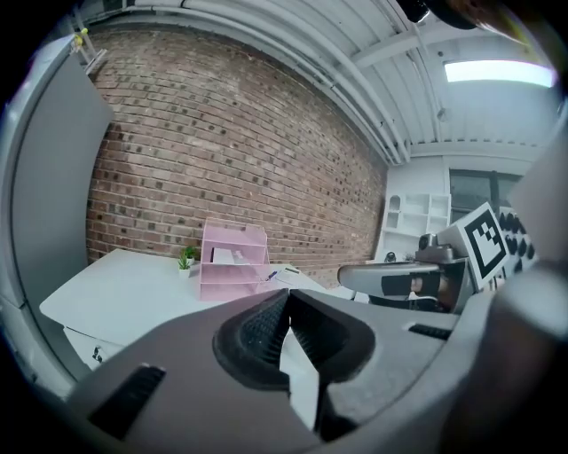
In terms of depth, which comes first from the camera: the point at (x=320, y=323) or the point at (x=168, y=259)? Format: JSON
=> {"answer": "point at (x=320, y=323)"}
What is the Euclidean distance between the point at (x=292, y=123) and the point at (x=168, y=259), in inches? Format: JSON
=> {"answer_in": 50}
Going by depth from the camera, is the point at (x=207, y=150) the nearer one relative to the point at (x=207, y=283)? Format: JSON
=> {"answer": false}
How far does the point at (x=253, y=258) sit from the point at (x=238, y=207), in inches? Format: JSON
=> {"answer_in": 16}
